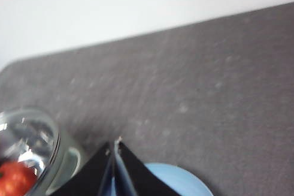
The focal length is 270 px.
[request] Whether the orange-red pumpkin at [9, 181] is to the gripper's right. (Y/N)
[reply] N
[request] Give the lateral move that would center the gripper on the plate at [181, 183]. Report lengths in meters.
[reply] About 0.101 m to the right, I think.
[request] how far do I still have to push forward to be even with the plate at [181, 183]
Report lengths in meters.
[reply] The plate at [181, 183] is 0.213 m ahead.
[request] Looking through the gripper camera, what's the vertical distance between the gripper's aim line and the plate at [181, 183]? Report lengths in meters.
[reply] Roughly 0.195 m down.
